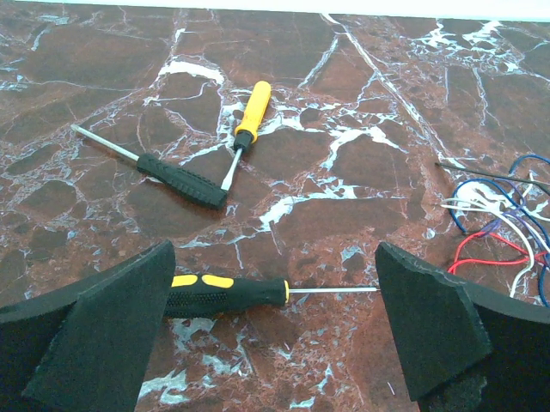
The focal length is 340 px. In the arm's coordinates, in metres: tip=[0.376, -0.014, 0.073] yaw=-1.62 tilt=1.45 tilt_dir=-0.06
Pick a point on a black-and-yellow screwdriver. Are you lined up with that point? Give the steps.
Black-and-yellow screwdriver: at (228, 293)
Where the gripper would land if lowered straight down: (252, 292)
Offset right in the image ≈ -0.014 m
Offset up in the image ≈ -0.002 m
Image right, in the arm's axes = (cos(yaw), sin(yaw)) = (cos(-1.62), sin(-1.62)) = (-0.049, -0.999)
Image up, in the arm's axes = (-sin(yaw), cos(yaw)) = (0.999, -0.049)
Move = offset right × image right + offset up × image up = -0.014 × (-0.049, -0.999) + (-0.002) × (0.999, -0.049) = (-0.001, 0.014) m
New position = tip + move = (0.376, -0.014) + (-0.001, 0.014) = (0.375, 0.000) m
Length of the move = √((-0.001)² + 0.014²) = 0.014 m
Lined up (within 0.02 m)? 0.014 < 0.02, so yes
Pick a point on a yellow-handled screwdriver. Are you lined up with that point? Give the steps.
Yellow-handled screwdriver: at (250, 109)
Where the gripper would land if lowered straight down: (252, 292)
Offset right in the image ≈ -0.007 m
Offset up in the image ≈ 0.163 m
Image right, in the arm's axes = (cos(yaw), sin(yaw)) = (cos(-1.62), sin(-1.62)) = (-0.049, -0.999)
Image up, in the arm's axes = (-sin(yaw), cos(yaw)) = (0.999, -0.049)
Move = offset right × image right + offset up × image up = -0.007 × (-0.049, -0.999) + 0.163 × (0.999, -0.049) = (0.163, -0.001) m
New position = tip + move = (0.376, -0.014) + (0.163, -0.001) = (0.539, -0.015) m
Length of the move = √(0.163² + (-0.001)²) = 0.163 m
Lined up (within 0.02 m)? 0.163 ≥ 0.02, so no
